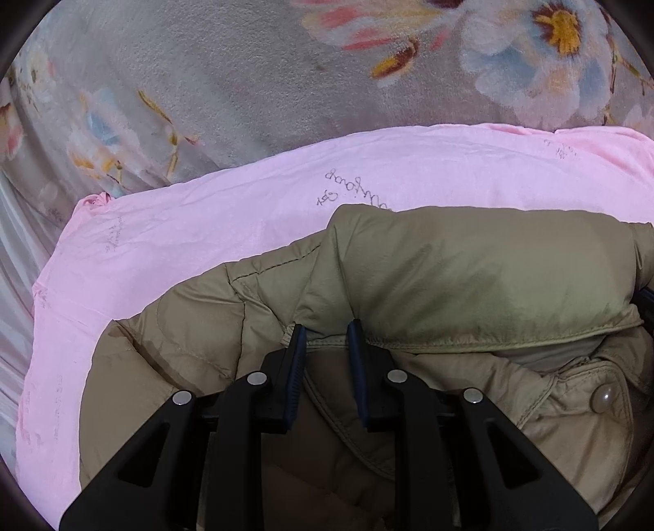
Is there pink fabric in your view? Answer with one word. Yes
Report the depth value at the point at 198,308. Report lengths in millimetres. 127
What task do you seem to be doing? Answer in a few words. Handling or folding a garment
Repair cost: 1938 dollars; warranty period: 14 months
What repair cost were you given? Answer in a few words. 1938 dollars
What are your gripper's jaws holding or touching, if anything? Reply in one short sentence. The jaws appear to be touching the olive padded garment.
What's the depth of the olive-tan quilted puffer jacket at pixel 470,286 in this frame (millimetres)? 81
